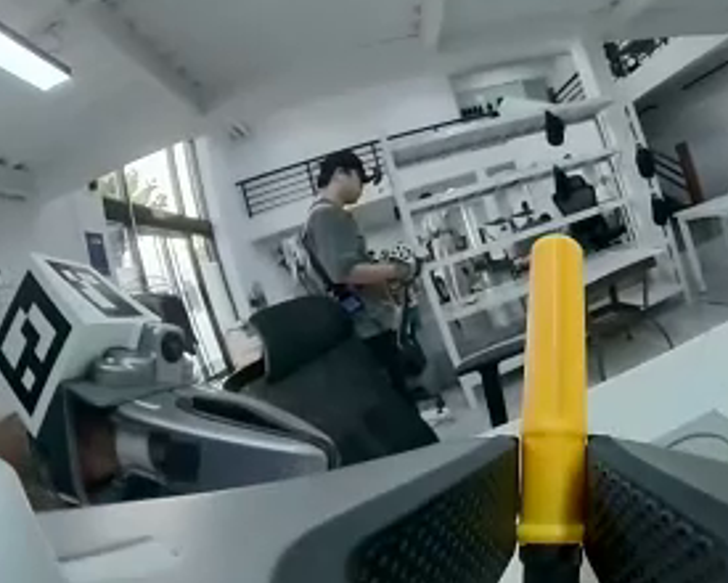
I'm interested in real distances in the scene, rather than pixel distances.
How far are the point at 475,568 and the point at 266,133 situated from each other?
8677 millimetres

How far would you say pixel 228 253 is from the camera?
8.333 m

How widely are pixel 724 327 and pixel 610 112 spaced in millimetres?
3088

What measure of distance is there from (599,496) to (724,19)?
5.469 metres

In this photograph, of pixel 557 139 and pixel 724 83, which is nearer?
pixel 557 139

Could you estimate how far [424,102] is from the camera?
710.4 centimetres

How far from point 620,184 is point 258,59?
10.467ft

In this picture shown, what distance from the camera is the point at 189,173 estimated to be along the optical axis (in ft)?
26.375

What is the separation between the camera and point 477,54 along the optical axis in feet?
10.152

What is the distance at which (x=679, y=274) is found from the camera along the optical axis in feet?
8.367

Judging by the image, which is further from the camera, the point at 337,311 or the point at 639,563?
the point at 337,311

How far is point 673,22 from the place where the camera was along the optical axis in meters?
2.692

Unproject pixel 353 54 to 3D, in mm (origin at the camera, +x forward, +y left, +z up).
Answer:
(3256, 224, 1982)

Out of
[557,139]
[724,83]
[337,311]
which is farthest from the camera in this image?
[724,83]

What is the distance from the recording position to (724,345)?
0.505m

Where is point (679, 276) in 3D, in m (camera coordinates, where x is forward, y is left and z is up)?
(2.600, -2.549, 0.068)

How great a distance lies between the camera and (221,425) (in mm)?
210

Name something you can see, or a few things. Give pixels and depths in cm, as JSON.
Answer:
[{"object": "screwdriver", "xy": [551, 414], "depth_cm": 9.9}]
